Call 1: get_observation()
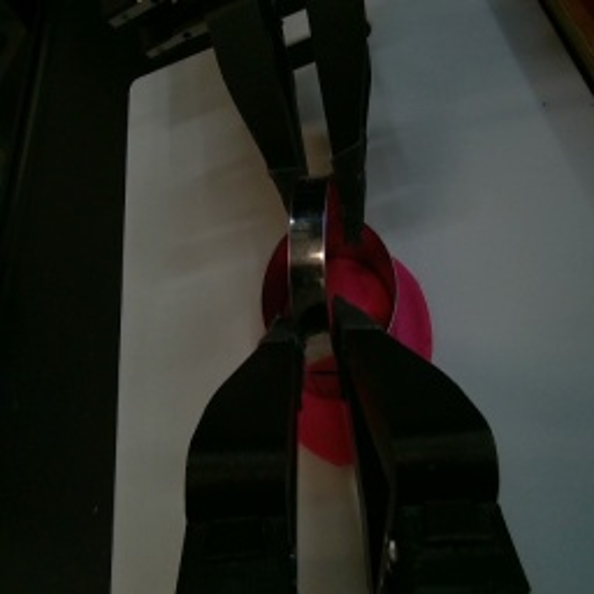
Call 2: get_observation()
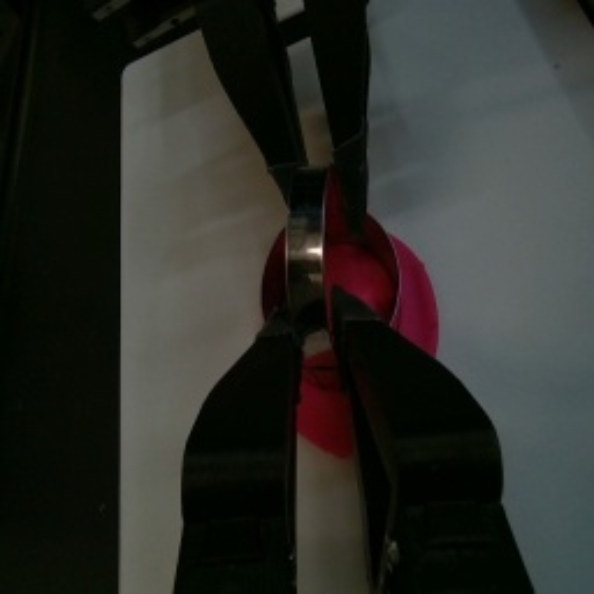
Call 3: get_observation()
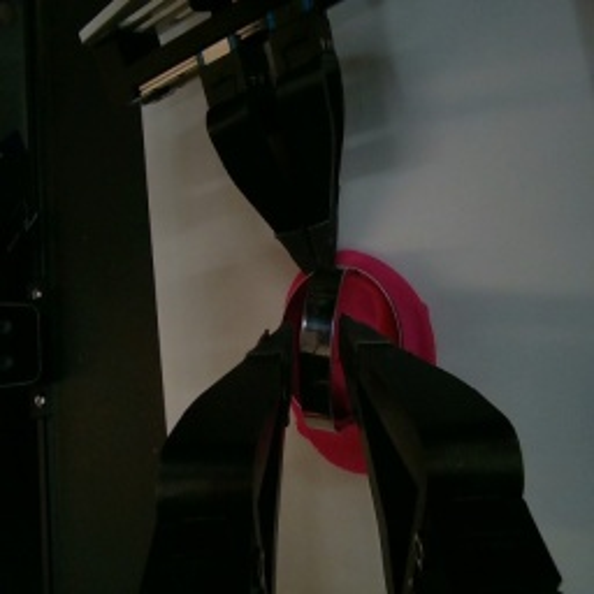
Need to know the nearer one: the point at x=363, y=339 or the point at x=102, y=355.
the point at x=363, y=339
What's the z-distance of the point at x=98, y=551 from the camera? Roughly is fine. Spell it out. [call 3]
twenty-five centimetres
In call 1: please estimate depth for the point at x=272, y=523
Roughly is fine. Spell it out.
seven centimetres
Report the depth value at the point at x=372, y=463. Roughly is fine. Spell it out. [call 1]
eleven centimetres
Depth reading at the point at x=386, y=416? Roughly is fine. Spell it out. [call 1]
eight centimetres
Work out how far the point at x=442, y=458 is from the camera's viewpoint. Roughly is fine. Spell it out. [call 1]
seven centimetres
